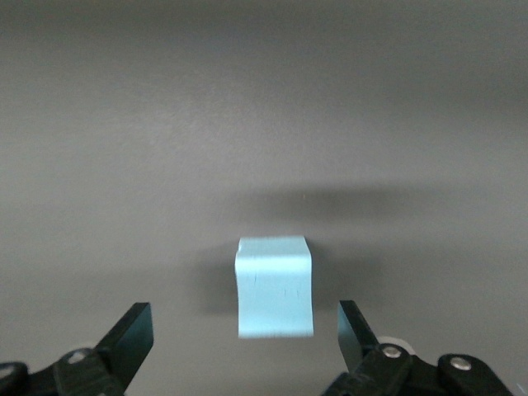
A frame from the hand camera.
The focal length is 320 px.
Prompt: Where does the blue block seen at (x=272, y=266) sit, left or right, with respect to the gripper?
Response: right

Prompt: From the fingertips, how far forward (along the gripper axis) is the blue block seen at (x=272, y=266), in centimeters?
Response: 6.6 centimeters

